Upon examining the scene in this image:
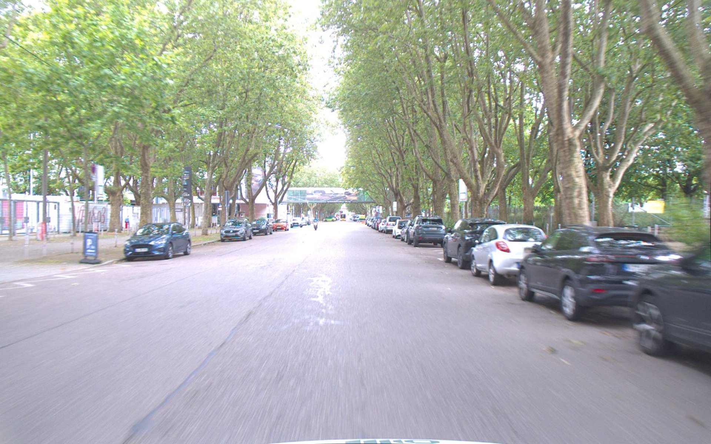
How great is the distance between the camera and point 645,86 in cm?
3258

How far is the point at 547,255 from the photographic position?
11.2m

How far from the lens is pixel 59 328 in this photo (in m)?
8.73

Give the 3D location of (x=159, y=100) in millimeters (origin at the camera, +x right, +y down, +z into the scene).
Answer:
(-8243, -4587, 24408)

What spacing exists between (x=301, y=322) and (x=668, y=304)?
496 centimetres

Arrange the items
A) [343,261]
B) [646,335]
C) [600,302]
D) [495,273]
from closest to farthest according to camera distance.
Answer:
1. [646,335]
2. [600,302]
3. [495,273]
4. [343,261]

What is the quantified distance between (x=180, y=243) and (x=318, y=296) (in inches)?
608

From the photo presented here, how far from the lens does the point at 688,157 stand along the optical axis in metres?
46.5

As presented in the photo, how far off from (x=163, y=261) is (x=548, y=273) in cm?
1721

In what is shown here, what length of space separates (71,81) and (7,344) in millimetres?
16999

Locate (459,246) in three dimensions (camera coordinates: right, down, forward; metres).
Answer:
(3.39, 0.92, 20.63)

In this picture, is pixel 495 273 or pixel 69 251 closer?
pixel 495 273

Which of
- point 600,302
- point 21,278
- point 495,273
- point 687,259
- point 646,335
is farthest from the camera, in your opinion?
point 21,278

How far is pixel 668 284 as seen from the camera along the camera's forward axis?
6978mm

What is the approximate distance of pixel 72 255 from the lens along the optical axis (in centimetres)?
2540

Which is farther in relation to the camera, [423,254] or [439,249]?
[439,249]

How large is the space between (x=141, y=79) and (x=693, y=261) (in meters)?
22.6

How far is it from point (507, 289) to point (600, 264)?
207 inches

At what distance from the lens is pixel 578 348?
752 cm

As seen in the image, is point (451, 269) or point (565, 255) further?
point (451, 269)

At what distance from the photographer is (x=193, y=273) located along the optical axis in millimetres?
17191

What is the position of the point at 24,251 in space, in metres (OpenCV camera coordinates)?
(-15.30, 1.43, 27.16)

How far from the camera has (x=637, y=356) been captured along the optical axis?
7.12 metres
